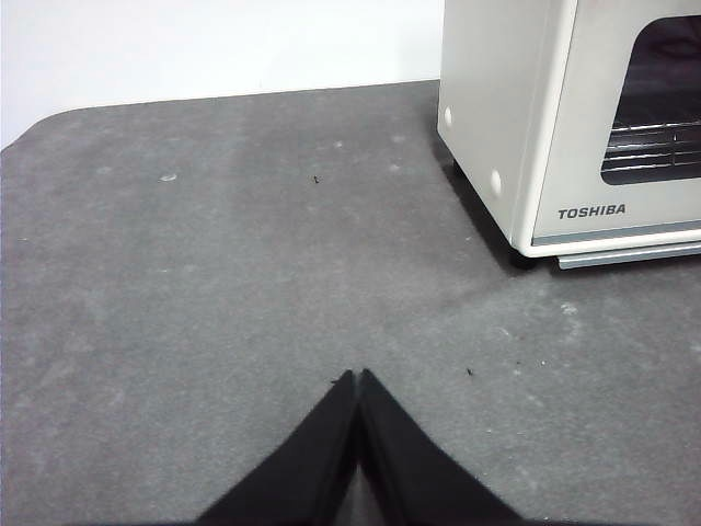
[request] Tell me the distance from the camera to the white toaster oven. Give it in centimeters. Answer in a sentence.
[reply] The distance between the lens and the white toaster oven is 26.3 cm.
